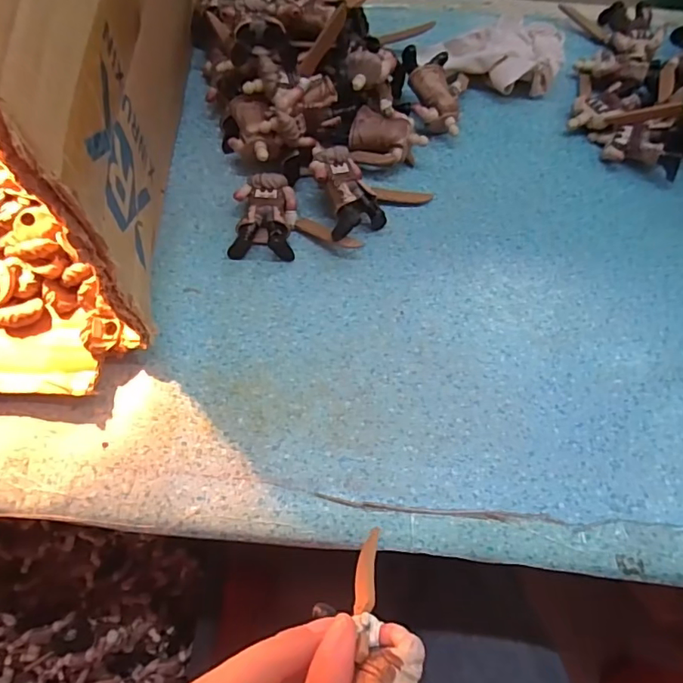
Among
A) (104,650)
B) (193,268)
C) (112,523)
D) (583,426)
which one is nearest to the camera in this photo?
(112,523)

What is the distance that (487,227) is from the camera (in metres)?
0.314

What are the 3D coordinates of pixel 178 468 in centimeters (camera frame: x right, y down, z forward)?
(-8.0, 6.2, 24.3)

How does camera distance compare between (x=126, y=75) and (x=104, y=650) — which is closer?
(x=126, y=75)

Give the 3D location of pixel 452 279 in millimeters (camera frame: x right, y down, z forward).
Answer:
(67, -37, 296)

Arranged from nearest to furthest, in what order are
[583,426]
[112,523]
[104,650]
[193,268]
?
1. [112,523]
2. [583,426]
3. [193,268]
4. [104,650]

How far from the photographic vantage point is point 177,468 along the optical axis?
0.796 ft

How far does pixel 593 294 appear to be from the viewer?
11.61 inches

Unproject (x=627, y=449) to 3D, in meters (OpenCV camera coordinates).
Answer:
(0.148, 0.056, 0.256)

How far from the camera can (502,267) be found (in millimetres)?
301

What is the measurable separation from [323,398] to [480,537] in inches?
4.02

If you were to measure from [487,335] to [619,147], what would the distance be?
0.558ft

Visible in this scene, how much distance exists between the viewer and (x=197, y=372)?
26.5 cm

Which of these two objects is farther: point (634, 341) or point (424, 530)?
point (634, 341)

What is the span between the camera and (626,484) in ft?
0.815

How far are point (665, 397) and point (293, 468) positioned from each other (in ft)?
0.666

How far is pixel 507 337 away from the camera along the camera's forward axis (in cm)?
28.1

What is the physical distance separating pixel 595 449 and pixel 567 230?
14.0cm

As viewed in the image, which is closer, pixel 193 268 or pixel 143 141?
pixel 143 141

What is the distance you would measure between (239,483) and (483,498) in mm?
119

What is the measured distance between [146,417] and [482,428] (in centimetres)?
17.3

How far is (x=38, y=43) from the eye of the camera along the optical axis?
0.152m

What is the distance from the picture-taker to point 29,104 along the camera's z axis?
5.63 inches
